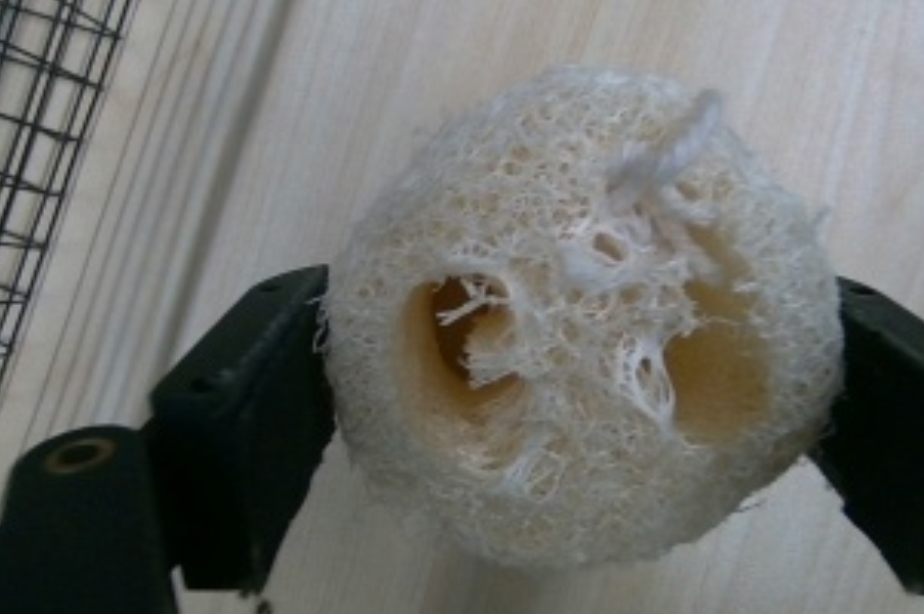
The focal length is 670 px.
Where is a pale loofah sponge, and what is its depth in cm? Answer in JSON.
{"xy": [584, 326], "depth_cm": 7.1}
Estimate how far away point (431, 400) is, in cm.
7.6
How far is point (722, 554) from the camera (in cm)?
15.3
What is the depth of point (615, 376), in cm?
7.1
